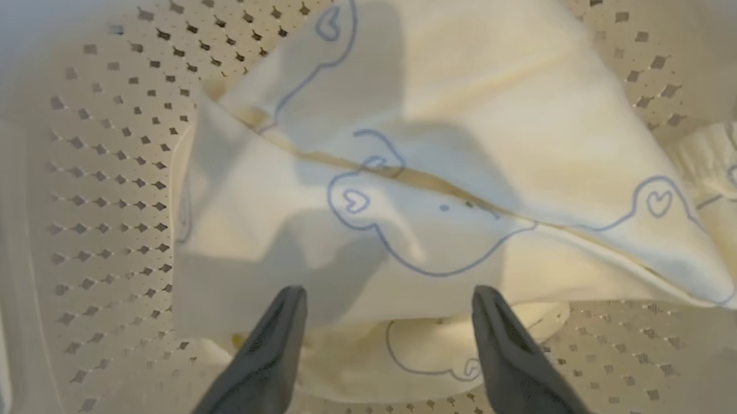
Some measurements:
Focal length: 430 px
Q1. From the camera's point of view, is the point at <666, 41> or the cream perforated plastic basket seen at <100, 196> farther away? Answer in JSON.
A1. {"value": "cream perforated plastic basket seen at <100, 196>"}

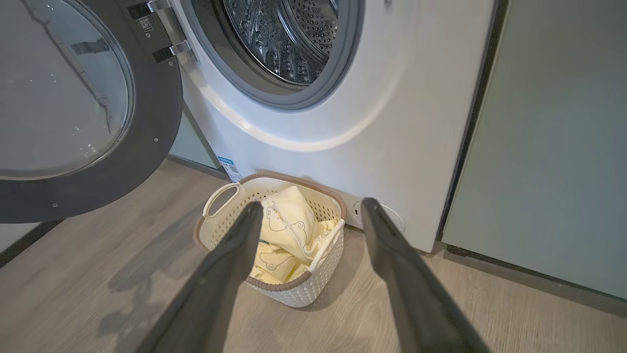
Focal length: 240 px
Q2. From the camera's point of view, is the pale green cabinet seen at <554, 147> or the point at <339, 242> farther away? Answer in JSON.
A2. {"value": "point at <339, 242>"}

